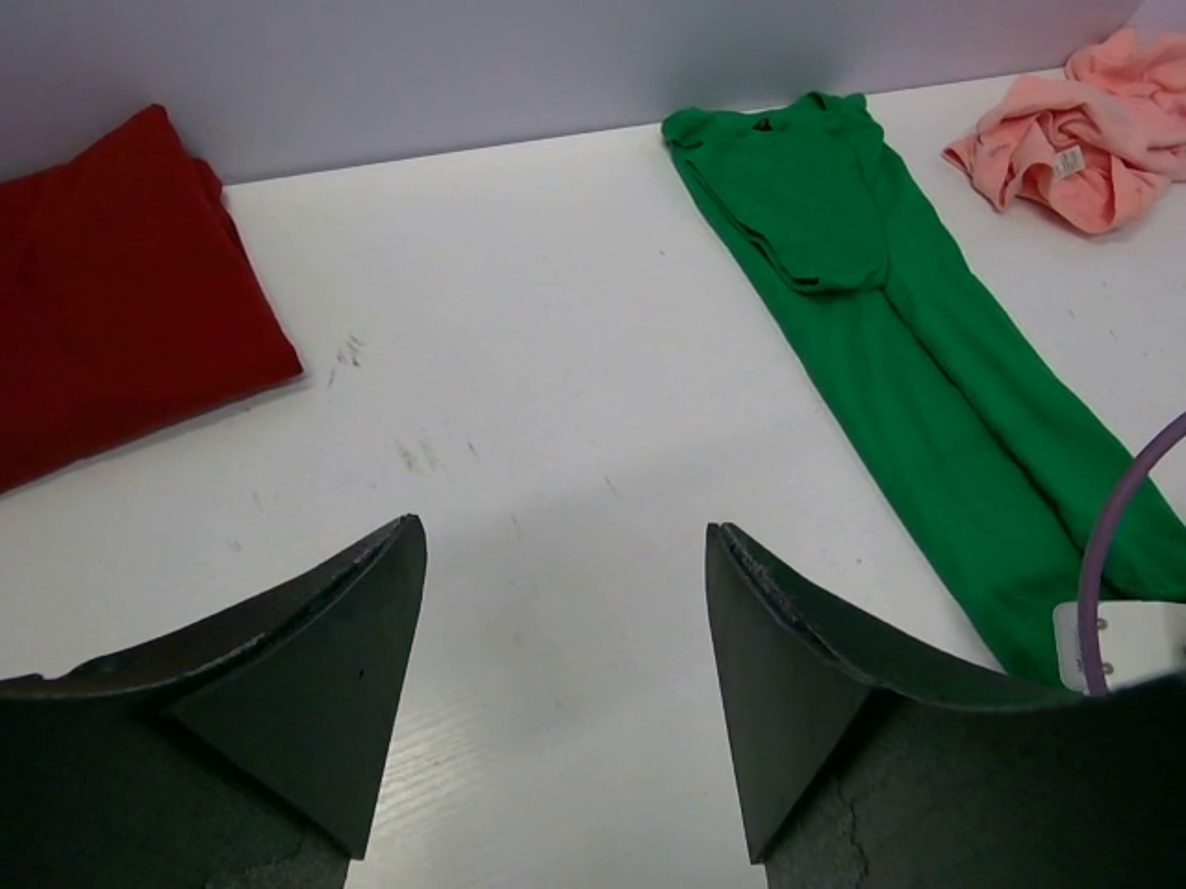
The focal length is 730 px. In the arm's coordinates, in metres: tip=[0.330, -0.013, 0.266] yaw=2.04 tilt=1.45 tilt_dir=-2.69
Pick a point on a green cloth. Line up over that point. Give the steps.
Green cloth: pixel (994, 463)
Where the gripper would land: (509, 754)
Error right in the picture: about 0.315 m
Error up in the picture: about 0.192 m
Picture right, in the arm's axes = (cos(yaw), sin(yaw)) = (cos(2.04), sin(2.04)) = (-0.452, 0.892)
Picture up, in the arm's axes = (-sin(yaw), cos(yaw)) = (-0.892, -0.452)
Move = error right * picture right + error up * picture up = 0.315 * (-0.452, 0.892) + 0.192 * (-0.892, -0.452) = (-0.314, 0.194) m
Target = tip + move = (0.330, -0.013) + (-0.314, 0.194) = (0.016, 0.181) m
Distance to move = sqrt((-0.314)^2 + 0.194^2) = 0.369 m
Already lined up (within 0.02 m)? 0.369 >= 0.02, so no
